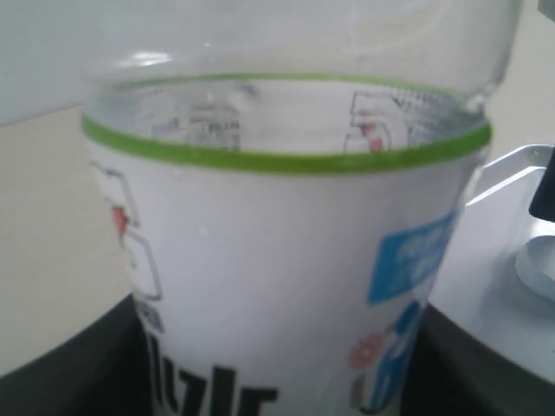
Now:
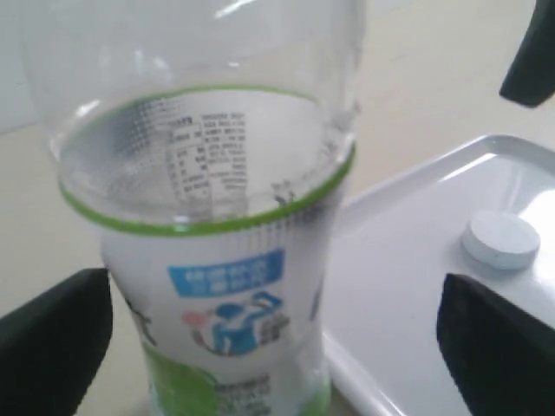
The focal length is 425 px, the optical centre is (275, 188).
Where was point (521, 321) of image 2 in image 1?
on the gripper
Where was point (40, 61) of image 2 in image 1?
[34, 54]
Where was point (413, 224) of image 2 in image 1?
[456, 249]
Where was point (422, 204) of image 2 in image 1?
[464, 224]
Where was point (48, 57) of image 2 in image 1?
[43, 50]
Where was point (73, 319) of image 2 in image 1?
on the gripper
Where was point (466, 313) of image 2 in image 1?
on the gripper
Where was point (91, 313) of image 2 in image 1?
on the gripper
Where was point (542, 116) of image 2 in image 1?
out of view
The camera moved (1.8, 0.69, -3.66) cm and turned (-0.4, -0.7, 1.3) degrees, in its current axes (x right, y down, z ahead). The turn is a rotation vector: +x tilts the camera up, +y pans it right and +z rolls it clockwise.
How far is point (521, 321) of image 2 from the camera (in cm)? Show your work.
Same point in image 1: it moves with the camera, so can't triangulate
Depth by eye ≈ 8.1 cm
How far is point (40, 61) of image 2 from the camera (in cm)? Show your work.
Same point in image 1: (34, 54)
Lens distortion: small
With the camera's turn undone = (34, 54) rotated by (0.4, 0.7, -1.3) degrees = (37, 57)
Disparity in y = 57 − 61 = -4 px, too small to triangulate
Depth by eye ≈ 40.4 cm
